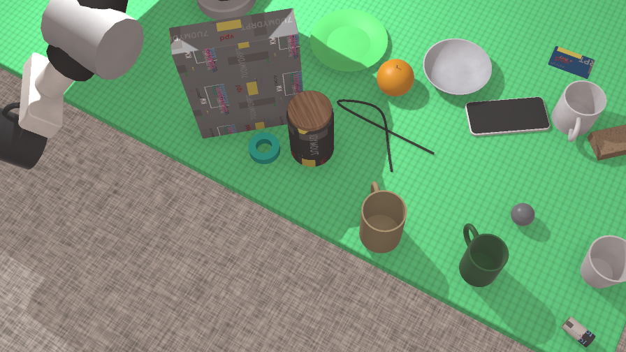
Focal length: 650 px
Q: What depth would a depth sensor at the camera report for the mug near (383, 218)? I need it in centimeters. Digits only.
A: 123
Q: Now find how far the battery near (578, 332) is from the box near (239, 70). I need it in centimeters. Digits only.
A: 73
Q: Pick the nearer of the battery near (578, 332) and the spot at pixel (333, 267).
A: battery near (578, 332)
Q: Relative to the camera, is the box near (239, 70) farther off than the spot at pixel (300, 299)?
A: No.
